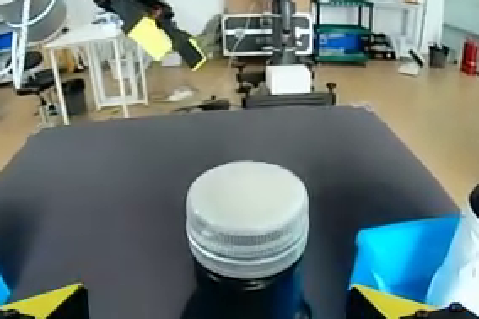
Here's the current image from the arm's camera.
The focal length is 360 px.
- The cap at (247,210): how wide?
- ~3.7 cm
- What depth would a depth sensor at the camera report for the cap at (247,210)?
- ~10.5 cm
